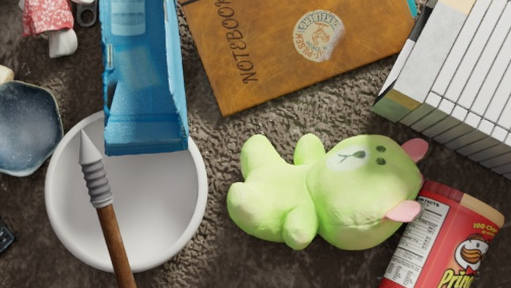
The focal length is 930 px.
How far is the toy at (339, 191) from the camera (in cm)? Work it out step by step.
Edge pixels: (228, 190), (418, 194)
True size ≈ 19.6 cm
Apparent size = √((418 - 228)² + (194 - 190)²) = 190 px
Depth = focal length · true size / apparent size = 930 · 19.6 / 190 = 95.9 cm
